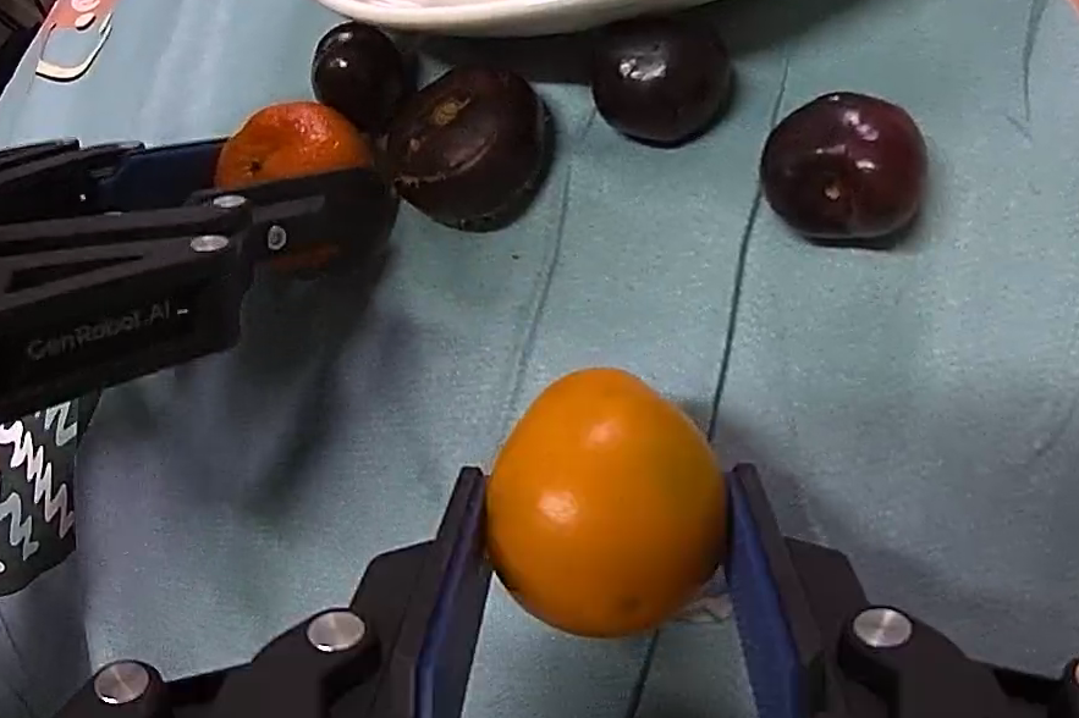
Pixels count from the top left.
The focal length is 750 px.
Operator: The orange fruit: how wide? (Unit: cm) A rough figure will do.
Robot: around 4 centimeters
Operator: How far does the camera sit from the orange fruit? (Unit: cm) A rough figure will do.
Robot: around 10 centimeters
